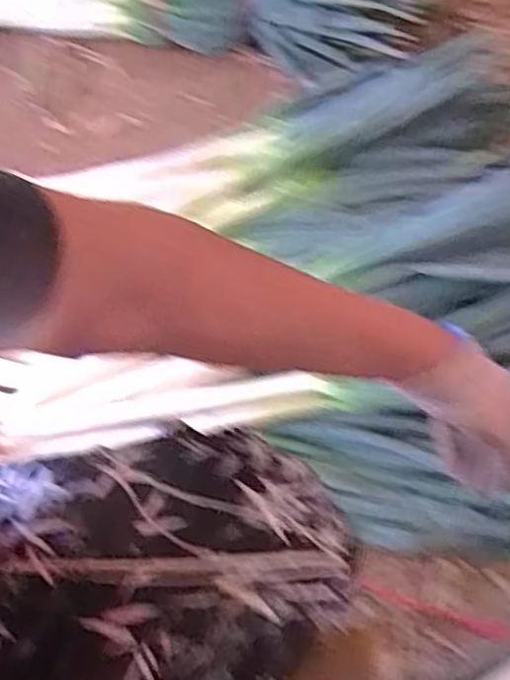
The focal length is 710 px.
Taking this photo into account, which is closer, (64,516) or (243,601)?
(243,601)

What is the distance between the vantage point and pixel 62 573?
334mm

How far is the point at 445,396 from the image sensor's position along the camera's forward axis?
50.6 centimetres

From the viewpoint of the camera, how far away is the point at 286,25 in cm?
121.8

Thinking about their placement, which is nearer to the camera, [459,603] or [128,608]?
[128,608]

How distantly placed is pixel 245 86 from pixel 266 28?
106 mm

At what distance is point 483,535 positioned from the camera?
2.602 feet

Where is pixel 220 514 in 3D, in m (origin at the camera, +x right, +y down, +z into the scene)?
(-0.015, 0.079, 0.324)

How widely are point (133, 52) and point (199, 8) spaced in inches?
6.64

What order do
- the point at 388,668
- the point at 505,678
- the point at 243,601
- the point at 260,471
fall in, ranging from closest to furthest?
1. the point at 243,601
2. the point at 260,471
3. the point at 505,678
4. the point at 388,668

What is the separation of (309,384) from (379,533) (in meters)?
0.180

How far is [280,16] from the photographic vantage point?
1206mm

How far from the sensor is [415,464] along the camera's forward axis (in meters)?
0.818

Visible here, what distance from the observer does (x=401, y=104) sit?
42.34 inches

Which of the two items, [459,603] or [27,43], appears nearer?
[459,603]

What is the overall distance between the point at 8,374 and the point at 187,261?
56.5 centimetres

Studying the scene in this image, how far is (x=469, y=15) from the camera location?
1.384 m

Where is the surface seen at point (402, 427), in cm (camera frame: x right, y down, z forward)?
(16.9, 9.9, 80.9)

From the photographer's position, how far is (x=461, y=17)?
1381mm

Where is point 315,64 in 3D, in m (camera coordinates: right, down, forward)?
(0.110, -0.499, 1.264)

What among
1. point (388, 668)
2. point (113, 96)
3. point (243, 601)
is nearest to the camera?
point (243, 601)

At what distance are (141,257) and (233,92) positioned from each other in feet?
2.995

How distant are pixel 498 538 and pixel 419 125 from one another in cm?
60.6
